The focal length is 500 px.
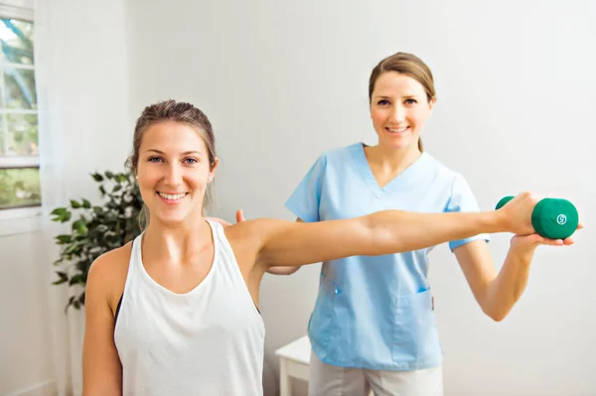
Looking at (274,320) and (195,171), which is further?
(274,320)

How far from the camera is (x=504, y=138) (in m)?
1.98

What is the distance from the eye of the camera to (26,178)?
2.95 metres

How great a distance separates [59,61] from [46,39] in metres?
0.14

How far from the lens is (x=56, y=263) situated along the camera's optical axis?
2803mm

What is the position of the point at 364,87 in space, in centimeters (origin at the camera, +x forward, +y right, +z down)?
(235, 31, -52)

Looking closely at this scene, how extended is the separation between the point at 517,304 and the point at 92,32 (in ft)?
9.41

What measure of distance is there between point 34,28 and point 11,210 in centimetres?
103

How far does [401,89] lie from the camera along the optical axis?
1.39 meters

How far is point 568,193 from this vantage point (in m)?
1.87

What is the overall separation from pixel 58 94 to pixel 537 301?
2.70 m

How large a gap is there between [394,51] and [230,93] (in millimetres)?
1044

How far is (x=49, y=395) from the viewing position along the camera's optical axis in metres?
3.11

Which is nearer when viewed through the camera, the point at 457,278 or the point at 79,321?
the point at 457,278

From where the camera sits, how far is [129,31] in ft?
11.2

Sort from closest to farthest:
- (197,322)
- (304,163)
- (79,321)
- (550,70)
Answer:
(197,322), (550,70), (304,163), (79,321)

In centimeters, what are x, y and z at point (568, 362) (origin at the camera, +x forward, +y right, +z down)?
(194, 104, 64)

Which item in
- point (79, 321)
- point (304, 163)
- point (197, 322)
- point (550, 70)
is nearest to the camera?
point (197, 322)

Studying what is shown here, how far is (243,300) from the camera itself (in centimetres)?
116

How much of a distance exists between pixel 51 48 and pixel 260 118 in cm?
127

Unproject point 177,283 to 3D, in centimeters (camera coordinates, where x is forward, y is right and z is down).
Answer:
(119, -28, 20)

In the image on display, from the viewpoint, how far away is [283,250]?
126 cm
